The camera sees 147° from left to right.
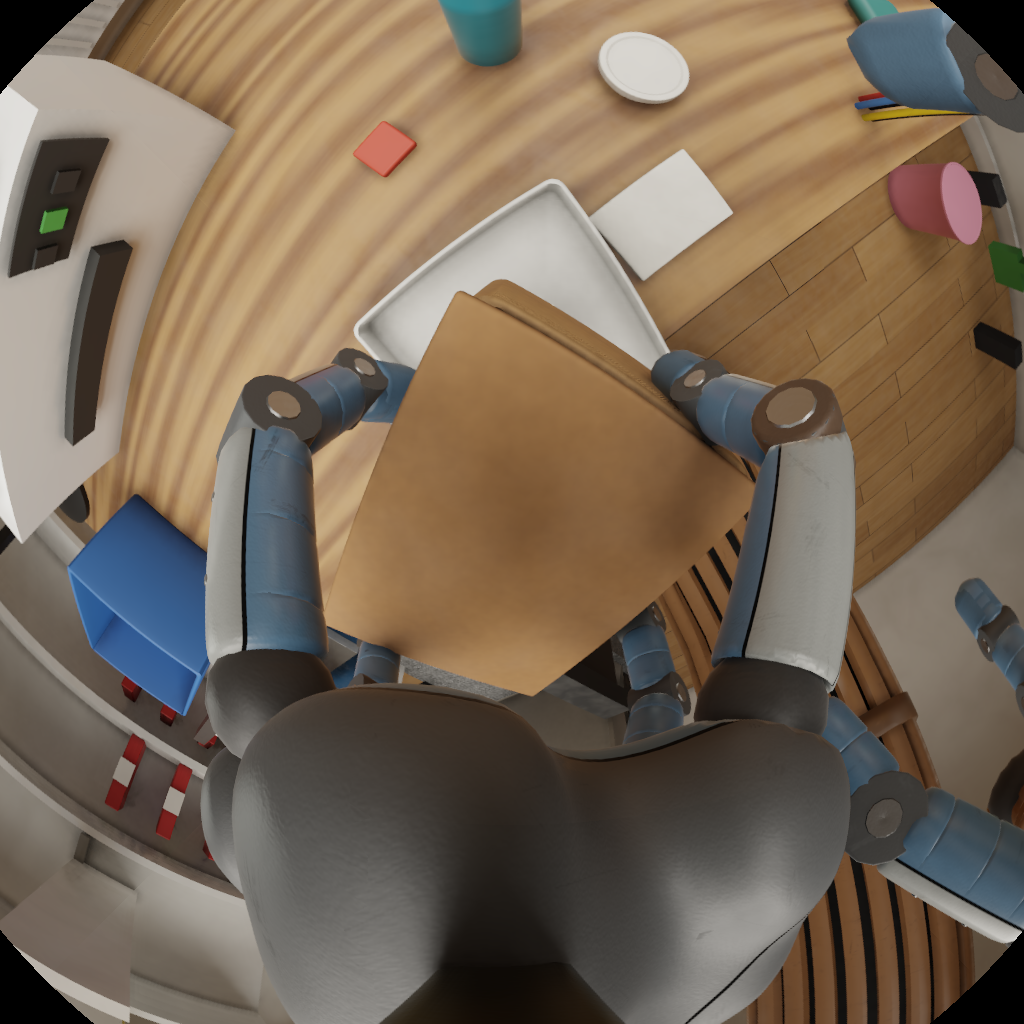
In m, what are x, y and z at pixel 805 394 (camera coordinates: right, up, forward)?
(0.063, 0.025, 0.067)

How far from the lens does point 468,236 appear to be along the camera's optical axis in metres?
0.241

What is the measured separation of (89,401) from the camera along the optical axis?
24.6 cm

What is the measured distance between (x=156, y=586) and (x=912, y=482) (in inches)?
99.46

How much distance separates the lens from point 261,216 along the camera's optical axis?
242 mm

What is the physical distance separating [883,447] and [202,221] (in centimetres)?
202.6

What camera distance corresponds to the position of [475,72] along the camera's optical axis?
0.176 m

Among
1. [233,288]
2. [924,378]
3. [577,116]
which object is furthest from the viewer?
[924,378]

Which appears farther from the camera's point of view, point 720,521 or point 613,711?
point 613,711

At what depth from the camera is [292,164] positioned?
216 mm

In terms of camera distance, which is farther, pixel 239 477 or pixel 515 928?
pixel 239 477

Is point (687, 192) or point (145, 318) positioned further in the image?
point (145, 318)

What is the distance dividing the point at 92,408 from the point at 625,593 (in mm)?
549

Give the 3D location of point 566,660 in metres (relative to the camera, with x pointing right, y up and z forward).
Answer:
(0.026, -0.070, 0.178)

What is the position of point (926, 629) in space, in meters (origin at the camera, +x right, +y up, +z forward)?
(2.088, -0.592, 1.156)

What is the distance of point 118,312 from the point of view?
0.753ft

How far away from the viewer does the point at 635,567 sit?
141 millimetres

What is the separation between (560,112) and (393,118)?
0.135 metres

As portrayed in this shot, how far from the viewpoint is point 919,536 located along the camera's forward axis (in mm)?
1378

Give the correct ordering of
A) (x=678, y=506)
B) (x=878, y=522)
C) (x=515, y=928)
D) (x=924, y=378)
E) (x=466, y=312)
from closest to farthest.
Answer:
(x=515, y=928) < (x=466, y=312) < (x=678, y=506) < (x=924, y=378) < (x=878, y=522)

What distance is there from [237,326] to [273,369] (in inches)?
2.52

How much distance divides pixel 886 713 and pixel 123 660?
4.493ft

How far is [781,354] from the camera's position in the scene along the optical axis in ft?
3.189
